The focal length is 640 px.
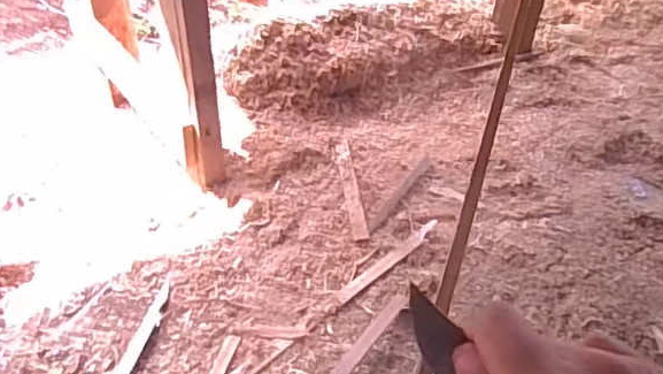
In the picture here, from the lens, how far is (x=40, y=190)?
1.522 metres

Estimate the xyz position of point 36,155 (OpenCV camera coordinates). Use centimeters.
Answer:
(-77.0, -8.1, 172.6)

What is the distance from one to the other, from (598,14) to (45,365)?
63.59 inches

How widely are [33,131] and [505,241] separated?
139.6cm

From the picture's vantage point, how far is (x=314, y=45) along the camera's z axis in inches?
55.09

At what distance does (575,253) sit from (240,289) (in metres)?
0.574

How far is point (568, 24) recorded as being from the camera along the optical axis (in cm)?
172.7

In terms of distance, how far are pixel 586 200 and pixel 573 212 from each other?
5.4 cm

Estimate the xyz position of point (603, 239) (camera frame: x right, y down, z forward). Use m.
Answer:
(0.489, 0.095, 1.131)

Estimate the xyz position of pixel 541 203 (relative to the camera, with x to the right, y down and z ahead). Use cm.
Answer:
(40.1, 3.1, 121.0)

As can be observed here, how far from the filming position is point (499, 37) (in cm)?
160.6

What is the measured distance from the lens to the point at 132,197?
1.318 meters

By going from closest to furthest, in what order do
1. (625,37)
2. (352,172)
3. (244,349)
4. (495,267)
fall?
(244,349)
(495,267)
(352,172)
(625,37)

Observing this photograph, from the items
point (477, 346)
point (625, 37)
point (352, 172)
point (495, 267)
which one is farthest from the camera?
point (625, 37)

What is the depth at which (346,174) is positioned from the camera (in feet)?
4.085

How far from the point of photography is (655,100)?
1.497m

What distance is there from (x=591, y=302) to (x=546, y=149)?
44.0 cm

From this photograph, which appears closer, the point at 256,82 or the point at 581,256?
the point at 581,256

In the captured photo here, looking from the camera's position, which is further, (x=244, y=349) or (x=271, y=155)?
(x=271, y=155)

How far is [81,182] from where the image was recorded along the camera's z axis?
4.903 ft

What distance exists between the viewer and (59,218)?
1.351 meters

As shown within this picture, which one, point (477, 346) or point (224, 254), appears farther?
point (224, 254)

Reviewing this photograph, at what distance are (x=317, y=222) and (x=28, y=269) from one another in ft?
1.664
